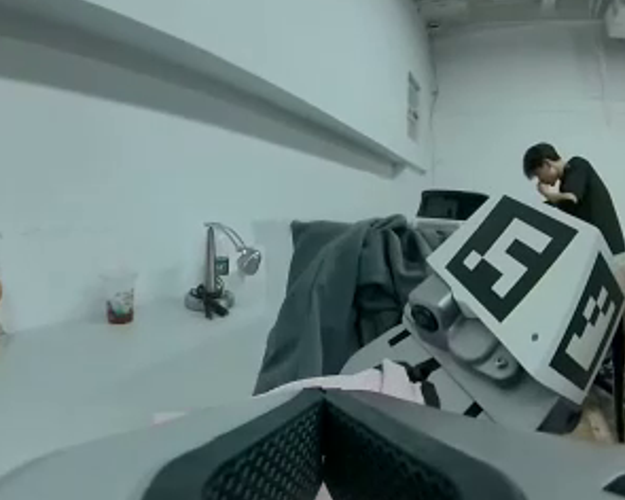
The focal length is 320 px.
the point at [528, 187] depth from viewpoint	265.9 centimeters
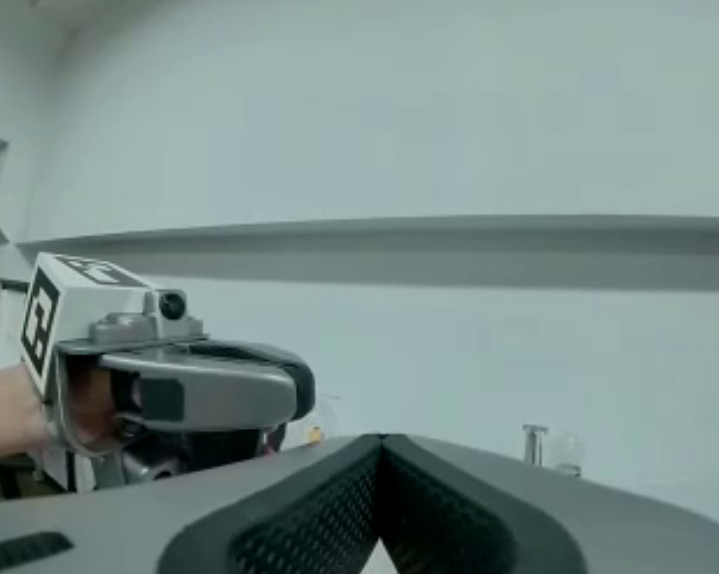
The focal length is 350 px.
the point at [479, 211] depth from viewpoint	76.8 centimeters
